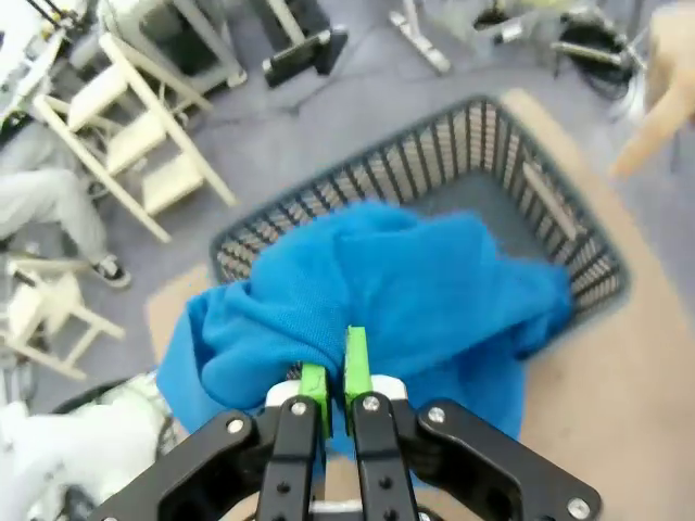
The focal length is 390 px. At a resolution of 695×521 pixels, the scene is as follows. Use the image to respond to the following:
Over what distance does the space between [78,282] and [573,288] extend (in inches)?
89.33

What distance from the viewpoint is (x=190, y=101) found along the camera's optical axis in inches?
65.54

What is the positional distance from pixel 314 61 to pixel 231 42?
54.3cm

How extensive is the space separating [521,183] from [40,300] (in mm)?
1714

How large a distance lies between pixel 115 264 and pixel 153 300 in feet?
4.654

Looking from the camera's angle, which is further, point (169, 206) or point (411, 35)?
point (169, 206)

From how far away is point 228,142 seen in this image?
1744 mm

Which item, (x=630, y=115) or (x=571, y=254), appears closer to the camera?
(x=571, y=254)

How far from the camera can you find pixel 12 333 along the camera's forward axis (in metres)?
1.281

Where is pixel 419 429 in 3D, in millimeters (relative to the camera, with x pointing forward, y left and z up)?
(100, -20, -42)

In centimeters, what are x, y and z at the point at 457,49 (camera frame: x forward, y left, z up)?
(153.3, -49.8, 99.9)

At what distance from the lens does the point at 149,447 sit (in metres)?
0.574

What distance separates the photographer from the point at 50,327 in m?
1.532

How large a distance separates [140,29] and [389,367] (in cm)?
181.7

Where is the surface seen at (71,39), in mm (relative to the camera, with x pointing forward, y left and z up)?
(1300, 1306, 1103)

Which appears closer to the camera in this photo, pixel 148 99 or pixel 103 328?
pixel 148 99

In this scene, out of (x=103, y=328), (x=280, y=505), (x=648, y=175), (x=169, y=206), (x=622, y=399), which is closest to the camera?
(x=280, y=505)

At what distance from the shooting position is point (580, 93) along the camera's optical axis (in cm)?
129.7

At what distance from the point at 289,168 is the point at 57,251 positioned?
5.188 feet

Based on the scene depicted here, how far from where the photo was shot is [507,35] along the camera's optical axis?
1.366 meters

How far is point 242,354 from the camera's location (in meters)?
0.140

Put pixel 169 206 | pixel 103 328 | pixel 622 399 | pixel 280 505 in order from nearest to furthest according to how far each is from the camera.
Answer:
pixel 280 505 < pixel 622 399 < pixel 103 328 < pixel 169 206

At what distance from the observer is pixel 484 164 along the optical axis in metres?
0.401
